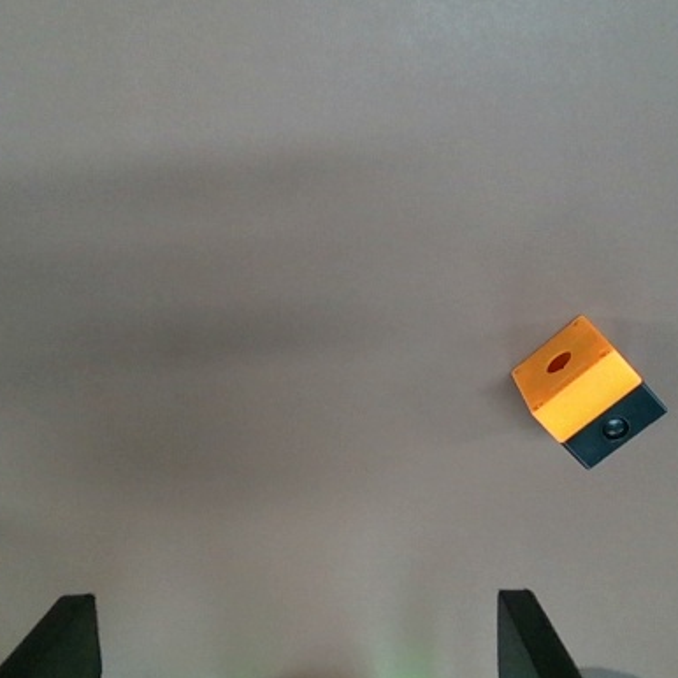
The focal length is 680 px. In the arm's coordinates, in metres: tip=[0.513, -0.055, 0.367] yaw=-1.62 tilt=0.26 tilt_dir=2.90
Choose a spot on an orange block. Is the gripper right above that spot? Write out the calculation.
Orange block: at (575, 376)
Spot straight below the gripper: (347, 253)
Error right in the image ~ 0.157 m
Error up in the image ~ -0.070 m
Image right, in the arm's axes = (cos(yaw), sin(yaw)) = (cos(-1.62), sin(-1.62)) = (-0.049, -0.999)
Image up, in the arm's axes = (-sin(yaw), cos(yaw)) = (0.999, -0.049)
Move = error right * image right + error up * image up = 0.157 * (-0.049, -0.999) + (-0.070) * (0.999, -0.049) = (-0.078, -0.153) m
Target = tip + move = (0.513, -0.055) + (-0.078, -0.153) = (0.435, -0.208) m
Distance to move = sqrt((-0.078)**2 + (-0.153)**2) = 0.172 m
Lined up (within 0.02 m)? 0.172 >= 0.02, so no
